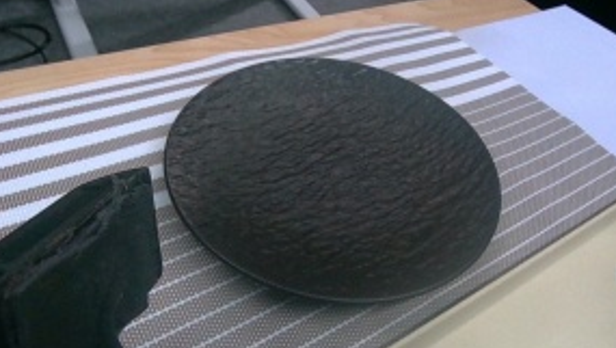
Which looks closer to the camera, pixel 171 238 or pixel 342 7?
pixel 171 238

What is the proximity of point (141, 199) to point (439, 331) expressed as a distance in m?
0.194

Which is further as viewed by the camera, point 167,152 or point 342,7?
point 342,7

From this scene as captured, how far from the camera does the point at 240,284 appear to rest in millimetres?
252

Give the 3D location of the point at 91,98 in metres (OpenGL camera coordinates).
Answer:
(-0.153, 0.054, -0.346)

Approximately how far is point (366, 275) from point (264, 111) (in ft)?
0.469

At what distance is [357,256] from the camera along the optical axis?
10.09 inches

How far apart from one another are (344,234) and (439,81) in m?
0.207

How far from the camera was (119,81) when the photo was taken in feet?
1.221

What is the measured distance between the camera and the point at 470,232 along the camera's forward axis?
0.879ft

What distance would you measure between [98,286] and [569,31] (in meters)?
0.579

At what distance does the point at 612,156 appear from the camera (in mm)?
364

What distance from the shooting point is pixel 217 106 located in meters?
0.319

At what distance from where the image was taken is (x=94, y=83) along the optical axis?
1.213 ft

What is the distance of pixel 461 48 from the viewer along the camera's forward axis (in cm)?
45.3

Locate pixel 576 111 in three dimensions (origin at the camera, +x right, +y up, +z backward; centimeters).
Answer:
(24.1, 5.6, -40.2)

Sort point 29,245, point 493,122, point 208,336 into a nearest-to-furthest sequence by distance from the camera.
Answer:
1. point 29,245
2. point 208,336
3. point 493,122

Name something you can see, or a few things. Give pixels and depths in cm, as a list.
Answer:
- brown-and-white striped placemat (18, 143): 30.5 cm
